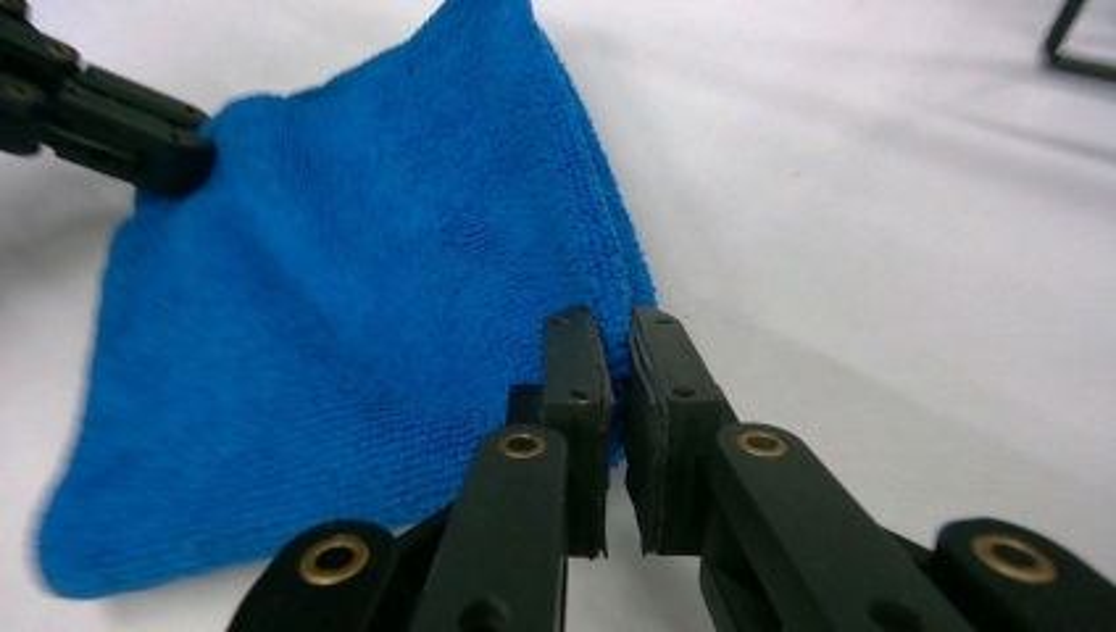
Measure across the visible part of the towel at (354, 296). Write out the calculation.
Actual size ≈ 16.0 cm
Endpoints: (83, 426), (611, 175)
Apparent size = √((611 − 83)² + (426 − 175)²) = 585 px
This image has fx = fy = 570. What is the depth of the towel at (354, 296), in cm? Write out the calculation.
Depth = focal length × actual size ÷ apparent size = 570 × 16.0 ÷ 585 = 15.6 cm
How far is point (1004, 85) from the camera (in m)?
0.151
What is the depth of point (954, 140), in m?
0.146
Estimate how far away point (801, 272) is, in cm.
13.7
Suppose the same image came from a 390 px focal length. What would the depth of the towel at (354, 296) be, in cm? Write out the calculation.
Depth = focal length × actual size ÷ apparent size = 390 × 16.0 ÷ 585 = 10.7 cm
